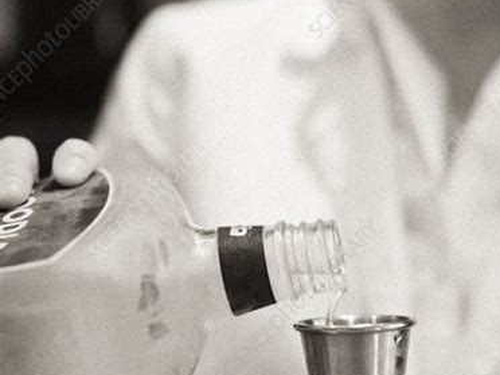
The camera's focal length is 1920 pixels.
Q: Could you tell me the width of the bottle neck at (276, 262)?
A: 2.9 cm
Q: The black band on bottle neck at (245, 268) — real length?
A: 3.2 cm
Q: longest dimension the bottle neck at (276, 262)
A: 4.7 cm
